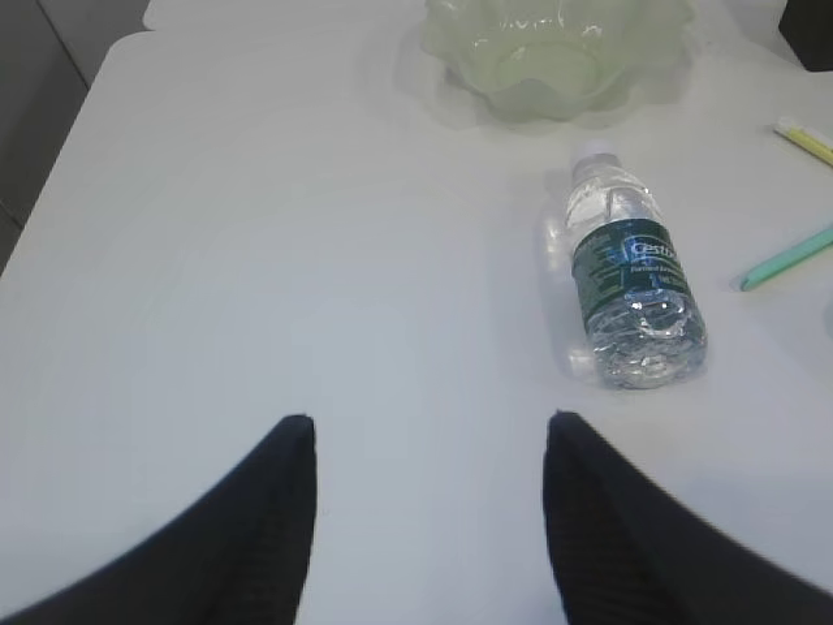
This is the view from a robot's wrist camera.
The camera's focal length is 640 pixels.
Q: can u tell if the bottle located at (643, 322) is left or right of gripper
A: right
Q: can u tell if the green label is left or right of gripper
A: right
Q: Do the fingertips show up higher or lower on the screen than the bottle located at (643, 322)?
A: lower
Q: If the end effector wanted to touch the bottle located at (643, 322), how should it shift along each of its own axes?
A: 0.115m to the right, 0.064m down, 0.209m forward
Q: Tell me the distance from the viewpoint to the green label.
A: roughly 0.361m
